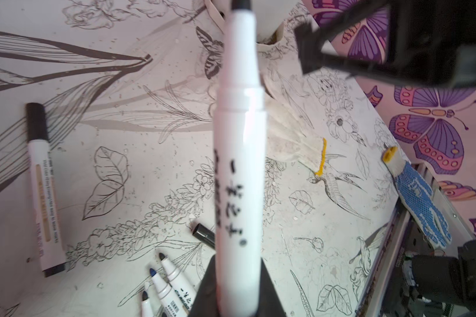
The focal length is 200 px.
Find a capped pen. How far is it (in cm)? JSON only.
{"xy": [44, 190], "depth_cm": 15.7}
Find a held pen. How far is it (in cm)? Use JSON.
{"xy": [239, 154], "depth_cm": 4.6}
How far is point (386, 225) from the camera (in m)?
0.37
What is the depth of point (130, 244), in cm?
18.2
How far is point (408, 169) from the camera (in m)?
0.45
